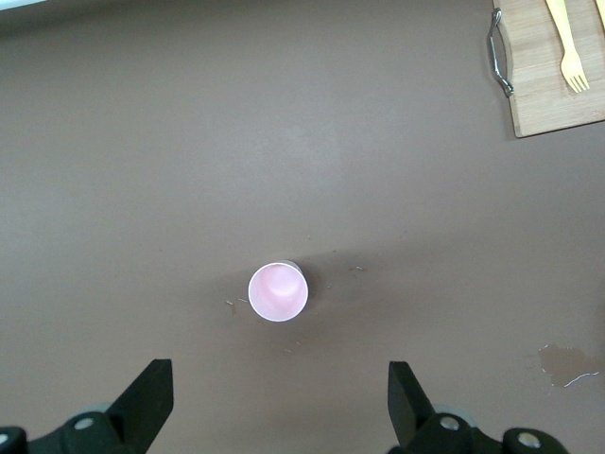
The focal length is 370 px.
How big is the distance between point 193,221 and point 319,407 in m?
0.342

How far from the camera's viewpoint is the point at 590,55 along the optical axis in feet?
1.652

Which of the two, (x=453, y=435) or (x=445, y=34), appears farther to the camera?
(x=445, y=34)

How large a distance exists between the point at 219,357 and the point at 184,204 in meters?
0.237

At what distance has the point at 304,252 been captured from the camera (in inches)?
21.39

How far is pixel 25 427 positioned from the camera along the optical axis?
576mm

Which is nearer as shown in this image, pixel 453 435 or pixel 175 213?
pixel 453 435

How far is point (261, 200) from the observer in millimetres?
538

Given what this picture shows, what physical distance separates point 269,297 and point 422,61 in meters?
0.399

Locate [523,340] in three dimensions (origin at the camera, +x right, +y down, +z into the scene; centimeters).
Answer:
(32.8, 16.6, 54.8)

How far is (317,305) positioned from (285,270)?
0.242ft

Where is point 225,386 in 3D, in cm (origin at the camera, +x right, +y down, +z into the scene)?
(-12.4, 24.0, 56.4)

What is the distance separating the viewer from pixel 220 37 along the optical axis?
0.519 metres

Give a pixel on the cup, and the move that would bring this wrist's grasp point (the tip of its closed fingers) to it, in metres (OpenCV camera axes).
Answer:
(278, 292), offset (-0.029, 0.028, 0.373)

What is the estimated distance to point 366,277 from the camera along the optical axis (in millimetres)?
545

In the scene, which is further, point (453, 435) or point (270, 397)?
point (270, 397)

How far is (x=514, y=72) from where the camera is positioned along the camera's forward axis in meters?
0.511

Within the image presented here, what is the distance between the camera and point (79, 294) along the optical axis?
0.556 metres
